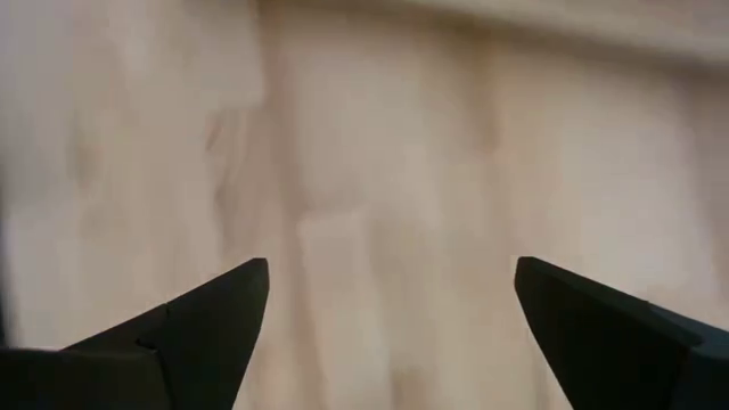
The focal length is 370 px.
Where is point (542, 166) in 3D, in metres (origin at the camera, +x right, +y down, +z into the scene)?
(0.112, -0.024, 0.226)

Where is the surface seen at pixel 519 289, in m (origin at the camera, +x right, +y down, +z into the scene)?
(0.045, 0.024, 0.106)

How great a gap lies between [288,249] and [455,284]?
0.339 feet

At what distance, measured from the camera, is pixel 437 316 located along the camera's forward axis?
0.22 metres

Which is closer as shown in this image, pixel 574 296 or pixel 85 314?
pixel 574 296

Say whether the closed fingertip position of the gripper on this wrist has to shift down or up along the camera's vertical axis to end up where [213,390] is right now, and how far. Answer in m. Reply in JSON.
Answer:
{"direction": "down", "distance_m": 0.019}

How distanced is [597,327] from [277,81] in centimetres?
21.6

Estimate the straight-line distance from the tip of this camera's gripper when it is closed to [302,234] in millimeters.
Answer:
128

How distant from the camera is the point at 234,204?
23.1 centimetres

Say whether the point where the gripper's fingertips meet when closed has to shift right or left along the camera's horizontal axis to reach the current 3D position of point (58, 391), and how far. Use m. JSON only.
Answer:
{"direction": "left", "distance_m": 0.045}

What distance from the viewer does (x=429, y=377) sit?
0.22 m

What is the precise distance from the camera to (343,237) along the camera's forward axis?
8.96 inches

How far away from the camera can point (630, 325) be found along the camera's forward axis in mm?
67

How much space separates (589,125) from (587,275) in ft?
0.30

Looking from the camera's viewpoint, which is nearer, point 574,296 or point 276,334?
point 574,296

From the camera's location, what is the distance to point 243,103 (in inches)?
9.24

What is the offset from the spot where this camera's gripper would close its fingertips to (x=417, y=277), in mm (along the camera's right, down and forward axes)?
(24, 24, 115)

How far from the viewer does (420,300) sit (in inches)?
8.81

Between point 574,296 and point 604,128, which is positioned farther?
point 604,128

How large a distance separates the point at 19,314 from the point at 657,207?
1.315 ft

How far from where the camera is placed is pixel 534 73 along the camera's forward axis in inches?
9.04

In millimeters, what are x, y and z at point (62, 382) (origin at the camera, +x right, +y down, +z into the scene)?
(-34, 20, 42)

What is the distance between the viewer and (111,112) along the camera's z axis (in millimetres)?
237

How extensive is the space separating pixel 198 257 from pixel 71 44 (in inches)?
6.50

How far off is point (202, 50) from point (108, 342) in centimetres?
22.5
